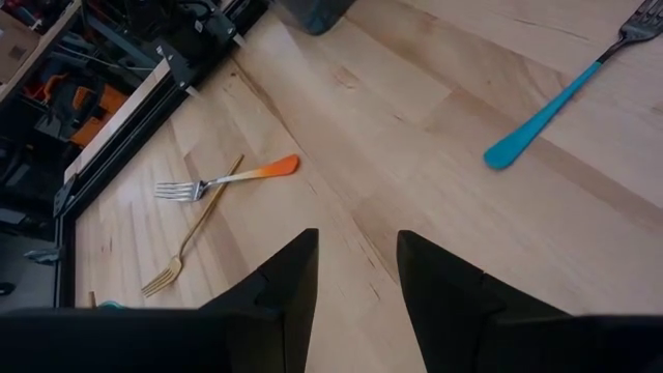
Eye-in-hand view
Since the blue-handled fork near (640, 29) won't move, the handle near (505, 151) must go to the right in the image to meet it.
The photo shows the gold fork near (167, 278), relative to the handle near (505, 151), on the left.
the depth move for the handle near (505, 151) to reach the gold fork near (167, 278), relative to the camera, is farther
